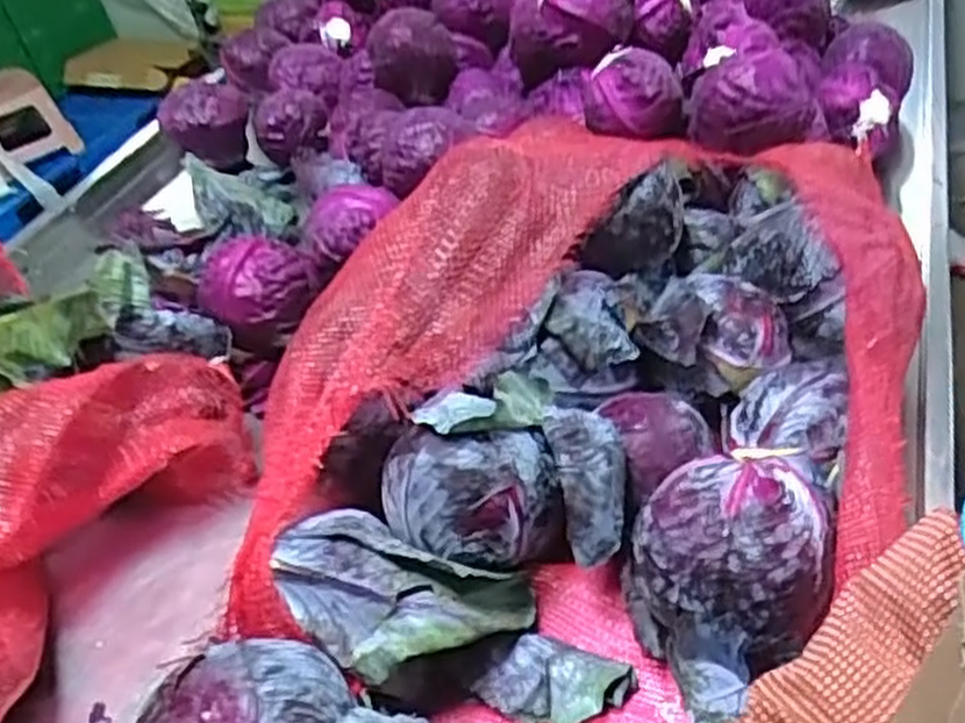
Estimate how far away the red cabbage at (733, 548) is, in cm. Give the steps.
Endpoints: (751, 448), (752, 674)
True span ≈ 15.8 cm
Apparent span = sqrt((752 - 751)^2 + (674 - 448)^2) = 226 px
Focal length ≈ 910 px
Distance = focal length * true span / apparent span = 910 * 15.8 / 226 = 63.6 cm
